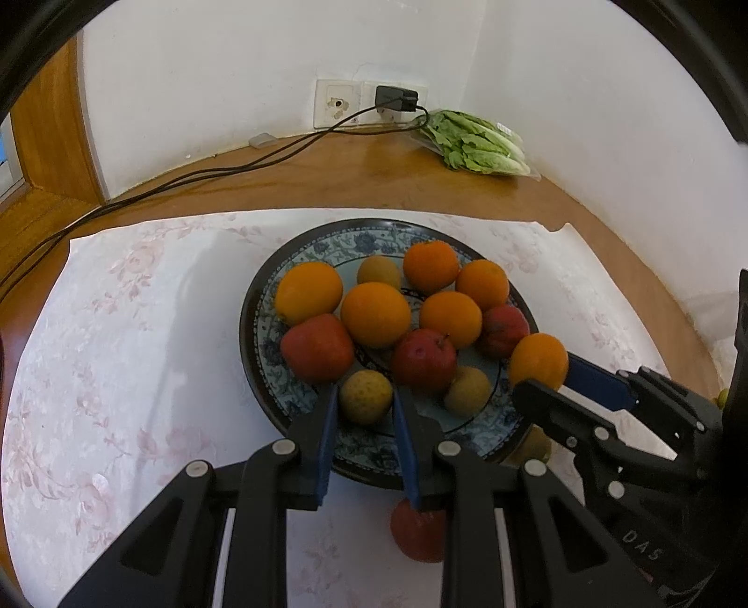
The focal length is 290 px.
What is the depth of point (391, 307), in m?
0.132
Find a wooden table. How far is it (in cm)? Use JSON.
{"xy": [351, 177], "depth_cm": 29.8}
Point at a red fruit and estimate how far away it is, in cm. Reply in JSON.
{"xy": [418, 533], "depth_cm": 8.5}
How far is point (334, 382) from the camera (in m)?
0.128
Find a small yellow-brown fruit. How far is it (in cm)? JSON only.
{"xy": [366, 397], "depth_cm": 11.2}
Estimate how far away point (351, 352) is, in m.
0.127
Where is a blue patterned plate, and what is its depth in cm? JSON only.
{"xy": [262, 346], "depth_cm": 13.4}
